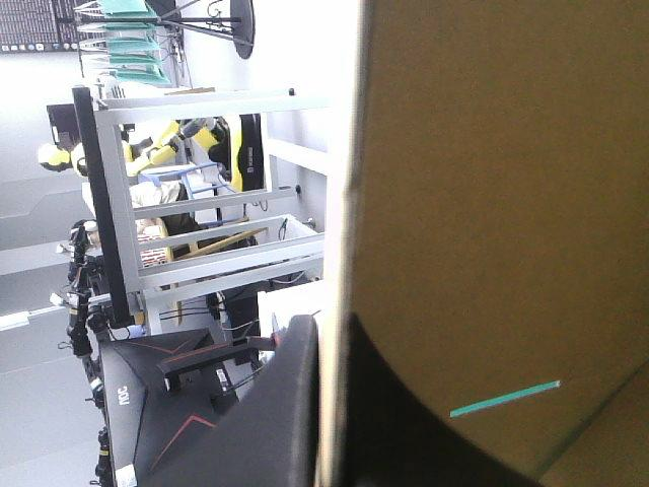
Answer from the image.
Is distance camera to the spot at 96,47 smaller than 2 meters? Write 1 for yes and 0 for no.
0
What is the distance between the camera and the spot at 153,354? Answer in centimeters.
155.2 centimeters
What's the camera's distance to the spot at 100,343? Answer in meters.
1.787 meters
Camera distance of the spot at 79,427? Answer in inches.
116.6 inches
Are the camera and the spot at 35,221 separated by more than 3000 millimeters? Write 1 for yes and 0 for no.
1
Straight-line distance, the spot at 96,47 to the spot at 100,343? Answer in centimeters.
199.2 centimeters
